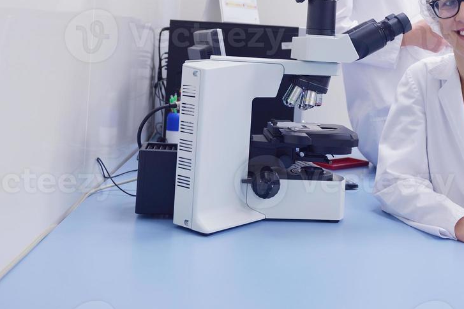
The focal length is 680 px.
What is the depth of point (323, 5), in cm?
115.3
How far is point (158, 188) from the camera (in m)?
1.107
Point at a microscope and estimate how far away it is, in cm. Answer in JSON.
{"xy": [283, 146], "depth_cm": 117.1}
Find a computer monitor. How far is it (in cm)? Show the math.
Location: (235, 48)
Endpoints: (168, 30), (288, 82)
Size in the image = sqrt((288 - 168)^2 + (82 - 30)^2) = 131 px
Actual size ≈ 33.9 cm
Depth = focal length * actual size / size in the image = 680 * 33.9 / 131 = 176.0 cm
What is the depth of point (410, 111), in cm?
138.4
